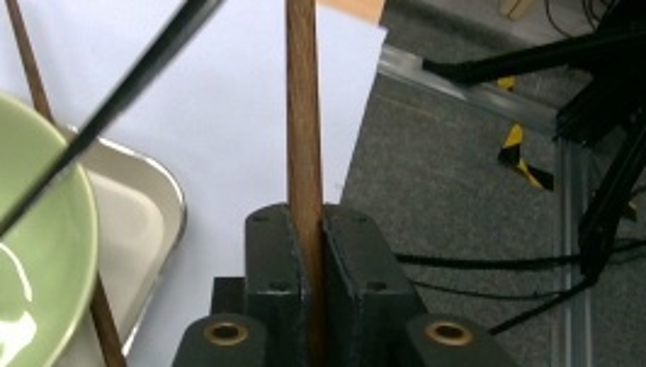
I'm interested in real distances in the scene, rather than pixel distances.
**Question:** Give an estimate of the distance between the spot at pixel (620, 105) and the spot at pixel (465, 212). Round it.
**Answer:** ~0.40 meters

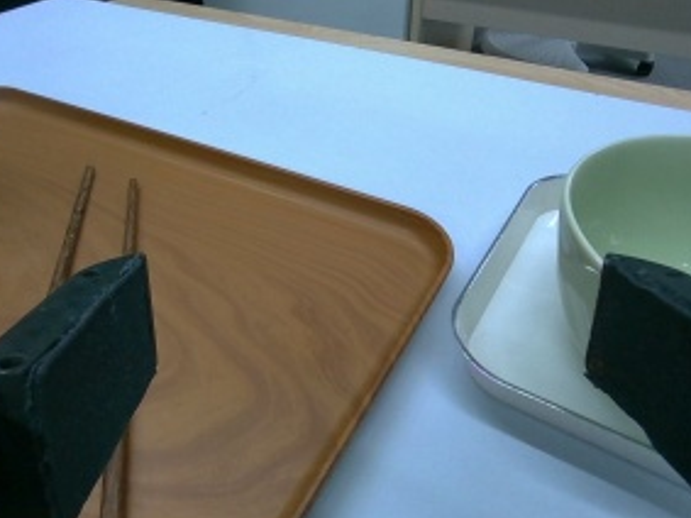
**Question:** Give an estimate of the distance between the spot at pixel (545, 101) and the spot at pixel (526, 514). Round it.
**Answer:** ~0.31 meters

